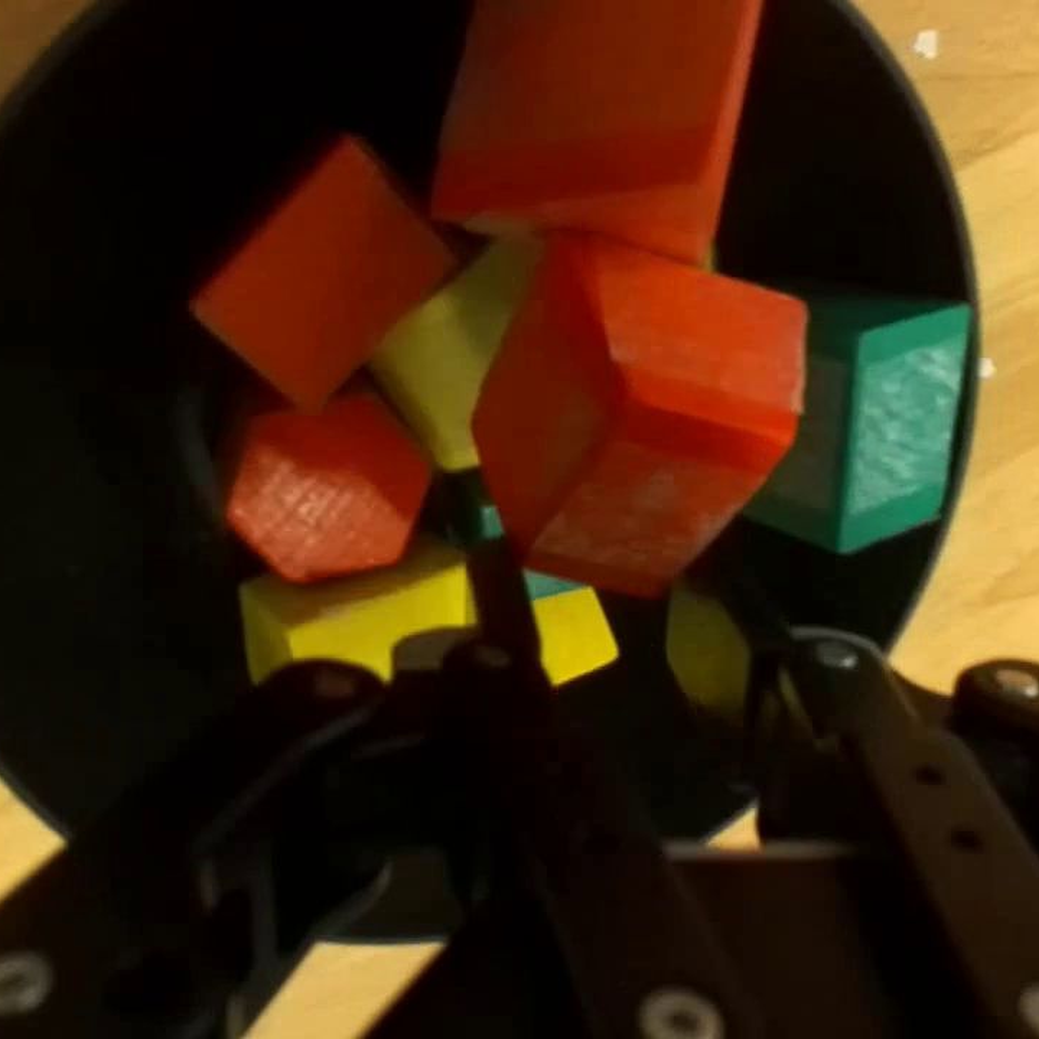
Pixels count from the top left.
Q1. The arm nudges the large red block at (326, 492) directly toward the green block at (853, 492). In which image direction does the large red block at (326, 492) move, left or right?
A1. right

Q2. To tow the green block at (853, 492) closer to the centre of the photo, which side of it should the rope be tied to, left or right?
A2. left

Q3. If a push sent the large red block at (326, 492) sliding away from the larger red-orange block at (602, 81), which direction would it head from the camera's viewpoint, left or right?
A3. left

